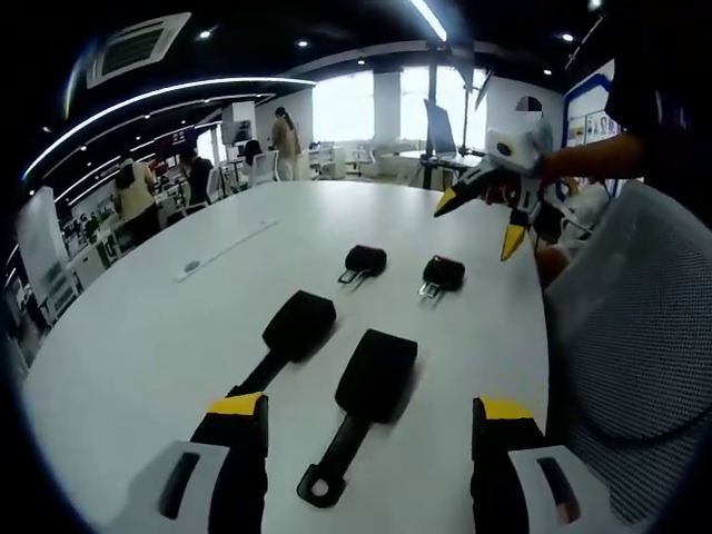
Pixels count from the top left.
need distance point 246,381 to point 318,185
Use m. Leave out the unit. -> 0.807
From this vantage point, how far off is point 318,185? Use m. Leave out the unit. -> 0.837
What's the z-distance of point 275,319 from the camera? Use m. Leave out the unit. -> 0.227
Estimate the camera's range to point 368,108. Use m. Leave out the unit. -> 3.484
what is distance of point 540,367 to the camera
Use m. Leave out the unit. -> 0.191
